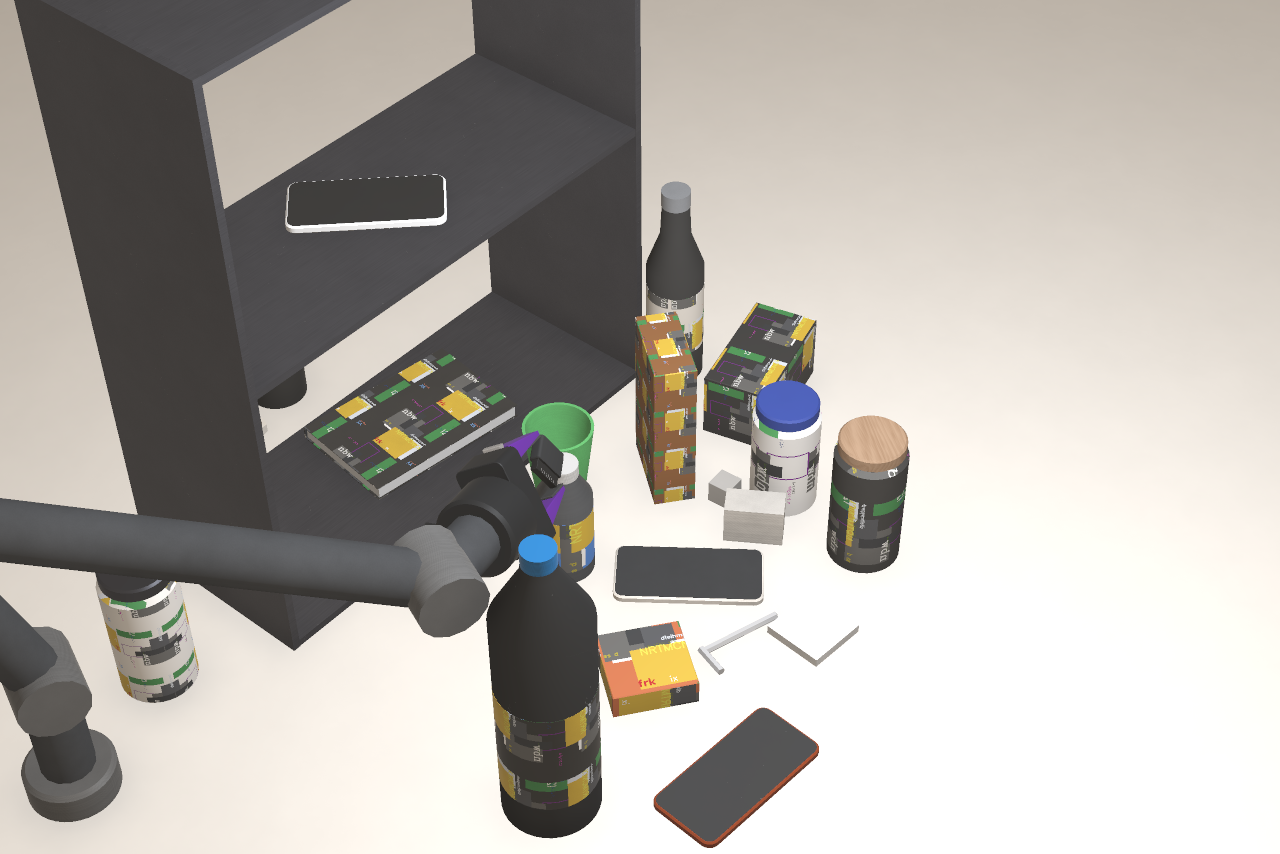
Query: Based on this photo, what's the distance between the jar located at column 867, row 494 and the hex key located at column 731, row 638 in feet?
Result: 0.6 feet
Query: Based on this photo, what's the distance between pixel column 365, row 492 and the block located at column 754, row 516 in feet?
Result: 1.3 feet
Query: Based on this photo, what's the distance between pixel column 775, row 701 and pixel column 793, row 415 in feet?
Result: 0.9 feet
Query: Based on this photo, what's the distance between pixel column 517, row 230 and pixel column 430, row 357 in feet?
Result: 0.5 feet
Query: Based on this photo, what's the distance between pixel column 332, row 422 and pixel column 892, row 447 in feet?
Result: 1.9 feet
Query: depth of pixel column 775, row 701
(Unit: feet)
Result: 6.2 feet
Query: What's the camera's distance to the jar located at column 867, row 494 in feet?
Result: 6.3 feet
